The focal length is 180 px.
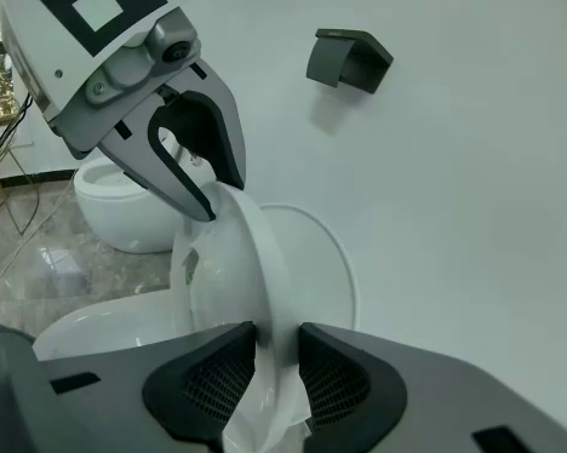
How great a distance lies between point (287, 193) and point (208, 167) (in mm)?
364

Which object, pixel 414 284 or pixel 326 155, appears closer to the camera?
pixel 414 284

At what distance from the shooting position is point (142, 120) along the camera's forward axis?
8.5cm

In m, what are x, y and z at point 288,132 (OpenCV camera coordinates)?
(0.020, -0.334, 0.612)

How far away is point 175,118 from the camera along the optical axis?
129mm

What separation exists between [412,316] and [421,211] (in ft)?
0.695

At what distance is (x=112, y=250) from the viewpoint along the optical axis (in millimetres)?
786

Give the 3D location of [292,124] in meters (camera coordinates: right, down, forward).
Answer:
(0.033, -0.358, 0.593)

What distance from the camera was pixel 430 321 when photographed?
0.893ft

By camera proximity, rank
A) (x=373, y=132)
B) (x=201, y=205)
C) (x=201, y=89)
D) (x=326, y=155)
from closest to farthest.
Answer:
(x=201, y=89), (x=201, y=205), (x=373, y=132), (x=326, y=155)

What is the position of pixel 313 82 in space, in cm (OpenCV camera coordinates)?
(9.6, -45.7, 49.8)

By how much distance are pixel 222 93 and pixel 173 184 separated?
0.251ft

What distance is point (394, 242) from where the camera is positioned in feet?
1.127

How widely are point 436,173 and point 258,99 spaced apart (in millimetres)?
839

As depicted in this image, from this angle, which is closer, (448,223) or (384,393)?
(384,393)

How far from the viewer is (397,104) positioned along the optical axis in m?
0.308

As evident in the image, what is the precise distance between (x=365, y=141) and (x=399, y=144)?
83 millimetres

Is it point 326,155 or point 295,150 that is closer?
point 326,155

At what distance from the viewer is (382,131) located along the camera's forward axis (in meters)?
0.347

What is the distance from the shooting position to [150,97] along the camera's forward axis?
0.273 feet

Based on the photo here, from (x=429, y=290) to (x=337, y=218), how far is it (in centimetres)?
26.7

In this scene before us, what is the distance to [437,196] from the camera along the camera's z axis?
0.270m

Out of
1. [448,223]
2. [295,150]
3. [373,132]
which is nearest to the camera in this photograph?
[448,223]
